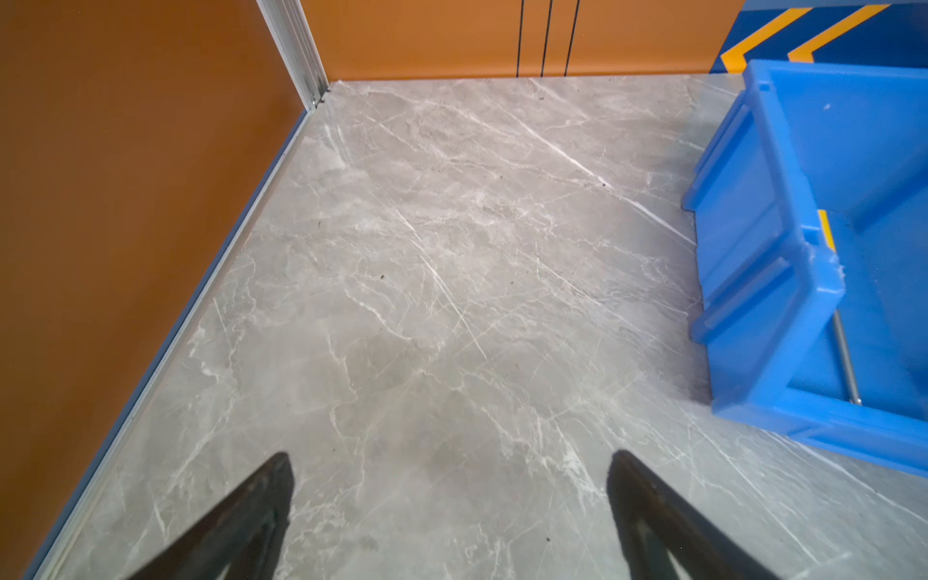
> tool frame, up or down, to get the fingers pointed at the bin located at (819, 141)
Up.
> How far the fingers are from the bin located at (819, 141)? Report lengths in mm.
382 millimetres.
